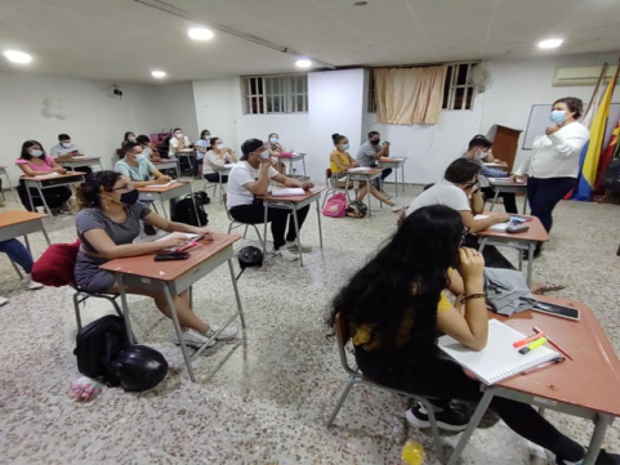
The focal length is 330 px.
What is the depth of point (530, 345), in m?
1.048
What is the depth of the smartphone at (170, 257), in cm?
167.4
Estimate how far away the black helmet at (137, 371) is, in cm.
169.8
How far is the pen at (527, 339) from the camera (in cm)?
107.6
